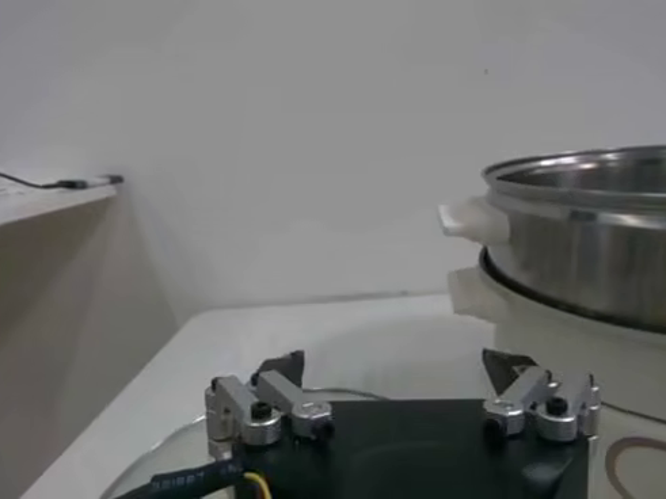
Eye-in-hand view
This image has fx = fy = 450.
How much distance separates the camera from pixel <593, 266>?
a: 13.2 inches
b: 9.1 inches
b

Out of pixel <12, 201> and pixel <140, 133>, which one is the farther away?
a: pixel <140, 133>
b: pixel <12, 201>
a

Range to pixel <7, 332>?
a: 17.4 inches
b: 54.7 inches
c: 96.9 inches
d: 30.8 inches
d

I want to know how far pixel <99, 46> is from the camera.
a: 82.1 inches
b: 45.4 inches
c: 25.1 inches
c

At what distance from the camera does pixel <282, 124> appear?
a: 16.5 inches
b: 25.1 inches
b

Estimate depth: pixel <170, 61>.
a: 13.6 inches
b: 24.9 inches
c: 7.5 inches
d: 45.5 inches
b

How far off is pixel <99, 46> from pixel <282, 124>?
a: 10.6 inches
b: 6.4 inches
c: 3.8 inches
a

